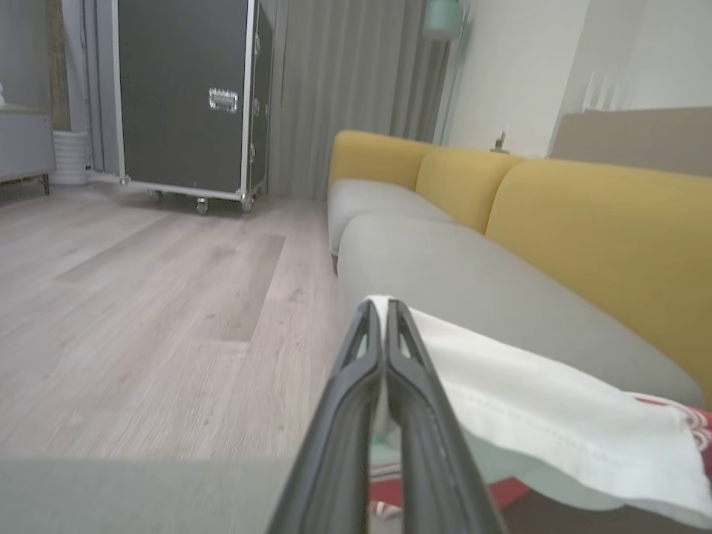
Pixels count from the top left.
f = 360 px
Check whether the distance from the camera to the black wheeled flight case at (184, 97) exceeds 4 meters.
Nope.
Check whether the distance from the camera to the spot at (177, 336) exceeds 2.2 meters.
Nope.
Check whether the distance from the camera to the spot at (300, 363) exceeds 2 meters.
Nope.
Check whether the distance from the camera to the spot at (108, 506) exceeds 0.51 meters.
Nope.
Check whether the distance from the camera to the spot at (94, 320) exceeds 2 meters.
Nope.
